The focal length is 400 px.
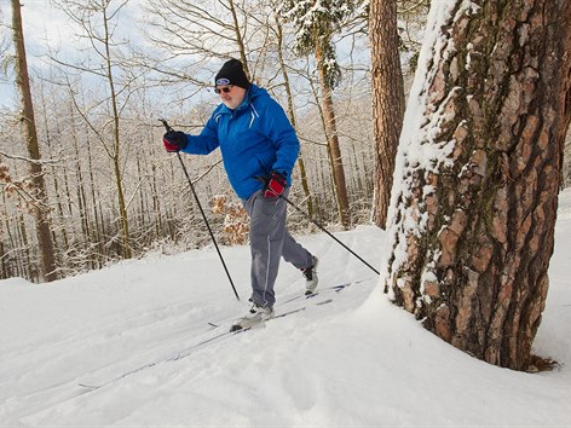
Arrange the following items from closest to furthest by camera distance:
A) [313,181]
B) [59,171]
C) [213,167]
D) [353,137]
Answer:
[213,167] → [353,137] → [59,171] → [313,181]

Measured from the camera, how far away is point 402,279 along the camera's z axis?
6.53 feet

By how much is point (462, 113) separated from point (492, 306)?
863 millimetres

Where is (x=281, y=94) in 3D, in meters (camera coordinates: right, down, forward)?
(-0.15, -3.73, 12.54)

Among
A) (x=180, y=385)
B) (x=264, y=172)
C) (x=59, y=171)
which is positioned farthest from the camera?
(x=59, y=171)

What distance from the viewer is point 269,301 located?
3.05m

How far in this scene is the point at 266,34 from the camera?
11275 mm

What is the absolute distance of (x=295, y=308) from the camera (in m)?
3.20

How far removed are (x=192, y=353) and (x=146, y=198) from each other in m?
36.8

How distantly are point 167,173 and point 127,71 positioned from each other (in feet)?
24.7

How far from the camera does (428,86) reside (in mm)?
1875

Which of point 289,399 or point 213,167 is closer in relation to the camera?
point 289,399

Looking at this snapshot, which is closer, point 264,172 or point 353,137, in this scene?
point 264,172

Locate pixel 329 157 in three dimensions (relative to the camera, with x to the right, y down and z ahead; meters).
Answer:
(1.43, -1.86, 13.33)

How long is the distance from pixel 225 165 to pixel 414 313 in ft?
6.06

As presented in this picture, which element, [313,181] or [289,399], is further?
[313,181]

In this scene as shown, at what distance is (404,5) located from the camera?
10264 mm

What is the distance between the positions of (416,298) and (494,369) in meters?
0.41

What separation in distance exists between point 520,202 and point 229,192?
1272cm

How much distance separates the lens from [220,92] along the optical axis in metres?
3.00

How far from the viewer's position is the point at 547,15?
1.62 m

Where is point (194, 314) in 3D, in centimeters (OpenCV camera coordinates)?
(-78, 86, 337)

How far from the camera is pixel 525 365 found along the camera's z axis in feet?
6.58
